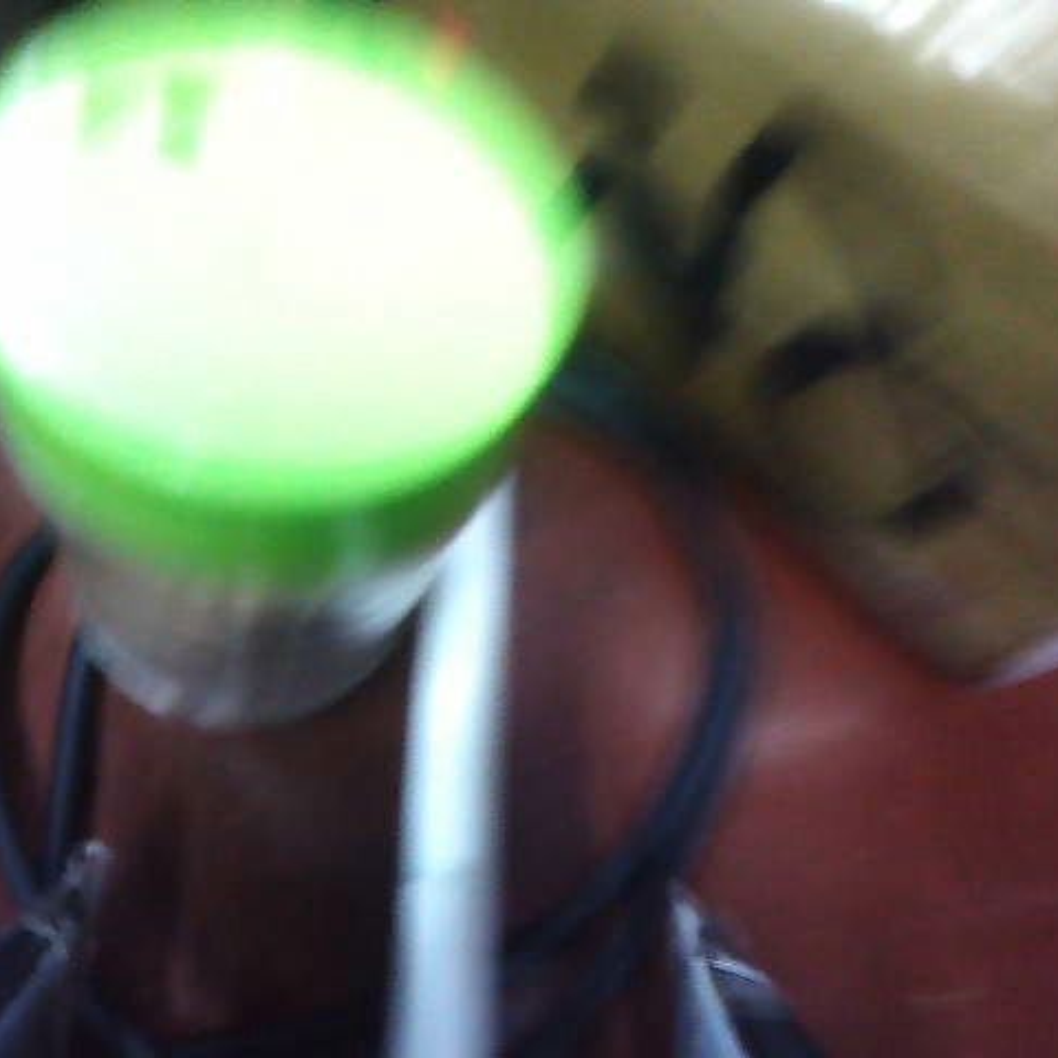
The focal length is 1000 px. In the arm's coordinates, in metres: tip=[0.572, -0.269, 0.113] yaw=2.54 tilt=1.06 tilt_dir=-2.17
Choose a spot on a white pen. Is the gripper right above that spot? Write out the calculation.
White pen: at (455, 772)
Going straight down, the gripper lands at: (390, 982)
Offset right in the image ~ 0.007 m
Offset up in the image ~ 0.025 m
Image right, in the arm's axes = (cos(yaw), sin(yaw)) = (cos(2.54), sin(2.54)) = (-0.824, 0.566)
Image up, in the arm's axes = (-sin(yaw), cos(yaw)) = (-0.566, -0.824)
Move = offset right * image right + offset up * image up = 0.007 * (-0.824, 0.566) + 0.025 * (-0.566, -0.824) = (-0.020, -0.017) m
Goal = tip + move = (0.572, -0.269) + (-0.020, -0.017) = (0.552, -0.286) m
Length of the move = sqrt((-0.020)**2 + (-0.017)**2) = 0.026 m
Lined up (within 0.02 m)? 0.026 >= 0.02, so no
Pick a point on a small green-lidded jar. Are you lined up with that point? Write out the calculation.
Small green-lidded jar: at (267, 289)
Going straight down, the gripper lands at: (390, 982)
Offset right in the image ~ -0.009 m
Offset up in the image ~ 0.039 m
Image right, in the arm's axes = (cos(yaw), sin(yaw)) = (cos(2.54), sin(2.54)) = (-0.824, 0.566)
Image up, in the arm's axes = (-sin(yaw), cos(yaw)) = (-0.566, -0.824)
Move = offset right * image right + offset up * image up = -0.009 * (-0.824, 0.566) + 0.039 * (-0.566, -0.824) = (-0.015, -0.037) m
Goal = tip + move = (0.572, -0.269) + (-0.015, -0.037) = (0.557, -0.306) m
Length of the move = sqrt((-0.015)**2 + (-0.037)**2) = 0.040 m
Lined up (within 0.02 m)? 0.040 >= 0.02, so no
